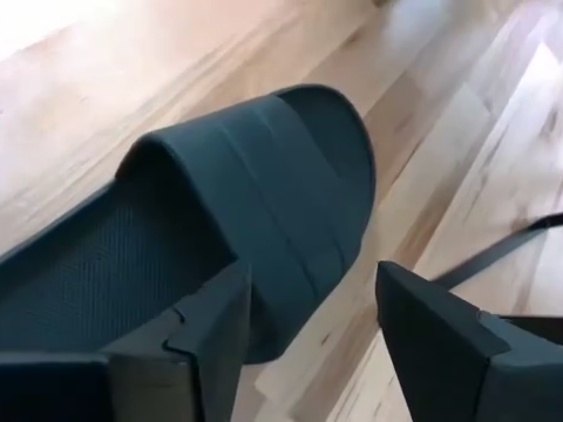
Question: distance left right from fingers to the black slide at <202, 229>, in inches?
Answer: Left 1.6 in

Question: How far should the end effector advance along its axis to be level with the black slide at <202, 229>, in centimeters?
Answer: 2.6 cm

